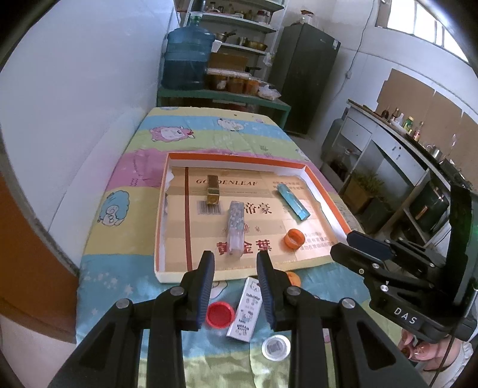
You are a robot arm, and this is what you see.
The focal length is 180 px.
In this photo, the way the shallow cardboard tray located at column 318, row 191 must go, left or right, to reach the gold rectangular block located at column 213, row 191 is left.
The horizontal direction the red bottle cap located at column 220, row 313 must move in the image to reach the blue lighter is right.
the on-screen vertical direction for getting the orange bottle cap located at column 293, row 238 to the red bottle cap located at column 220, row 313 is down
the depth move for the blue lighter to reach the white Hello Kitty box located at column 245, row 310, relative to the camera, is closer
the white lid is the destination; in depth from the camera, the gold rectangular block located at column 213, row 191 goes closer
Pushing the shallow cardboard tray located at column 318, row 191 to the white Hello Kitty box located at column 245, row 310 moves it, in depth from the camera, closer
In this shot, the vertical image direction of the white Hello Kitty box located at column 245, row 310 with respect to the orange bottle cap located at column 293, row 238 is down.
